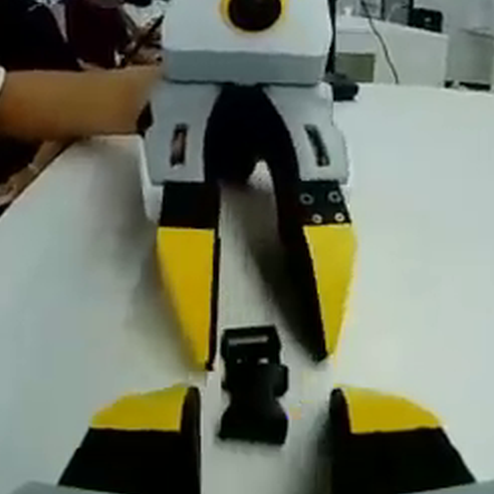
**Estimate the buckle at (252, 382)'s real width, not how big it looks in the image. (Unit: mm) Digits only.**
23

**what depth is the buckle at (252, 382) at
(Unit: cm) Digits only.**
13.3

